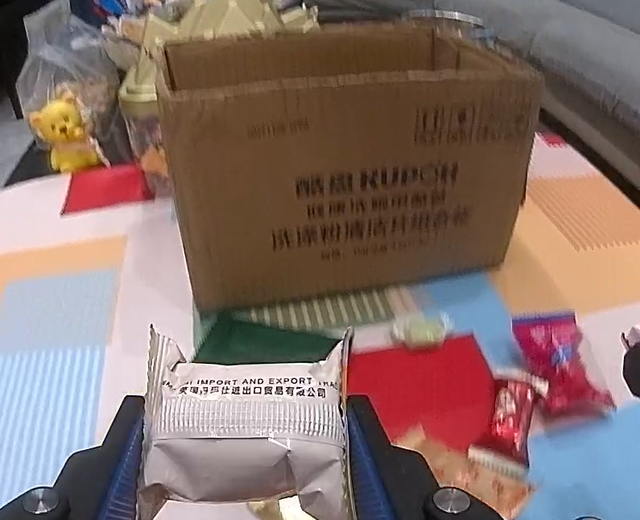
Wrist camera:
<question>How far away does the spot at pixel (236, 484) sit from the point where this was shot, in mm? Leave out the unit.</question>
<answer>92</answer>
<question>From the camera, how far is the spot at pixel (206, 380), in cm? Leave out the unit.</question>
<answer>10.4</answer>
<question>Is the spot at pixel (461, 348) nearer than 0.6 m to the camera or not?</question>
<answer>Yes.</answer>
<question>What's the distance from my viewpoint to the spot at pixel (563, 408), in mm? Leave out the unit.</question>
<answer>250</answer>
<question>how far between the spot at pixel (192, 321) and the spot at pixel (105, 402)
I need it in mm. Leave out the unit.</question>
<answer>82</answer>
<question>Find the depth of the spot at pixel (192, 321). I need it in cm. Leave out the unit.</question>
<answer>32.4</answer>
